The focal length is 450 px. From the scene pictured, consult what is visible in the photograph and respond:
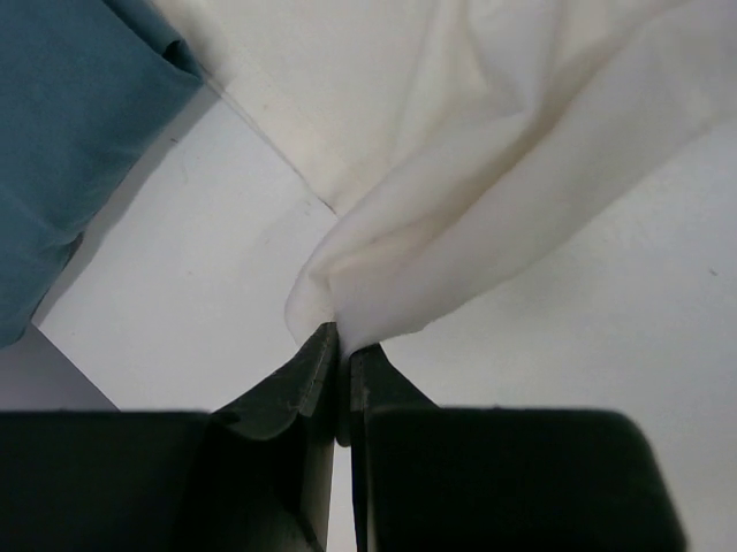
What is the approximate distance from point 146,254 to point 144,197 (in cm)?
3.5

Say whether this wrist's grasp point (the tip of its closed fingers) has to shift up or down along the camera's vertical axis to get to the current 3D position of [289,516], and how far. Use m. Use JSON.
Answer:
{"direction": "down", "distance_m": 0.019}

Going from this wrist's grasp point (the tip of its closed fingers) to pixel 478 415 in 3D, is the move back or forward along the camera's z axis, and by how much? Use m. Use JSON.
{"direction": "back", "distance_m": 0.116}

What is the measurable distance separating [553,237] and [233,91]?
6.14 inches

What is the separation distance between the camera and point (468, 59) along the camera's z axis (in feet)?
0.57

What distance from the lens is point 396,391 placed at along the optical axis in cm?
8.8

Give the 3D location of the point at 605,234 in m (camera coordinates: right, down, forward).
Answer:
(0.100, -0.020, 0.184)

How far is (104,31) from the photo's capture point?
0.16m

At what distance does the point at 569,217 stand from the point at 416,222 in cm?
6.3

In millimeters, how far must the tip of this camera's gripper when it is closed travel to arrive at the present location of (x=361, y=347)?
24

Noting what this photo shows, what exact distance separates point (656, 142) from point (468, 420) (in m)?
0.18

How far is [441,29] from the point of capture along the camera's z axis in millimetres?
171

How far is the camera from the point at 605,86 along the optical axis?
0.530ft

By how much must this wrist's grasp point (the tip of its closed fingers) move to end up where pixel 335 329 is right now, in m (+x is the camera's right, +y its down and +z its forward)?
(-0.003, -0.002, -0.008)

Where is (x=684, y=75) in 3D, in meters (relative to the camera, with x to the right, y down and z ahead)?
(0.111, -0.072, 0.154)

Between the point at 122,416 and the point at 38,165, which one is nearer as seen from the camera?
the point at 122,416

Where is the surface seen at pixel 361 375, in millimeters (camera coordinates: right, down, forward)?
(0, 20, 98)

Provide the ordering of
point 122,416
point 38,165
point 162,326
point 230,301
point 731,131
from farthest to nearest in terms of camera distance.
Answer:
1. point 162,326
2. point 230,301
3. point 38,165
4. point 731,131
5. point 122,416

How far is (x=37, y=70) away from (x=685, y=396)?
30.5cm

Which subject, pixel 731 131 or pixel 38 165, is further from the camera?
pixel 38 165

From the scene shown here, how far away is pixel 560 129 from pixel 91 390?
348 mm

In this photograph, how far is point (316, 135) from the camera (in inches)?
7.96

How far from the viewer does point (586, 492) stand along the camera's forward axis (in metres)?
0.03

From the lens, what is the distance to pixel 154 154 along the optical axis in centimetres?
23.1

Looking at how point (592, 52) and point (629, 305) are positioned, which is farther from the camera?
point (629, 305)

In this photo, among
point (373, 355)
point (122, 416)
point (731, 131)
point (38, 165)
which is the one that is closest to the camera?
point (122, 416)

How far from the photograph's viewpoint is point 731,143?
0.16 meters
